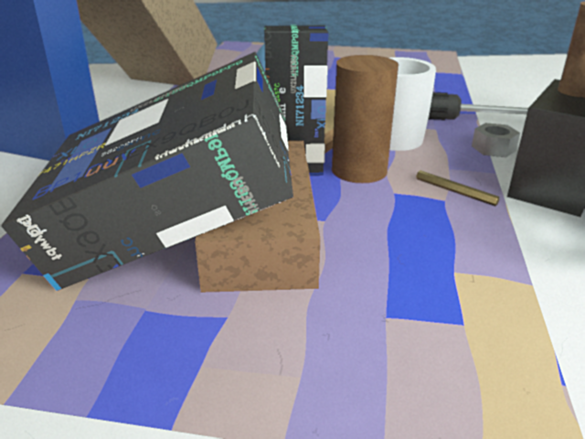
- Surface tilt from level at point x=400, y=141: 86 degrees
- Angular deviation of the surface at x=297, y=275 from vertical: 0 degrees
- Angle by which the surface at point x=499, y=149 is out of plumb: 0 degrees
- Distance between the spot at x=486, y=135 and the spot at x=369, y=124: 10 cm
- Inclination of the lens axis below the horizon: 32 degrees
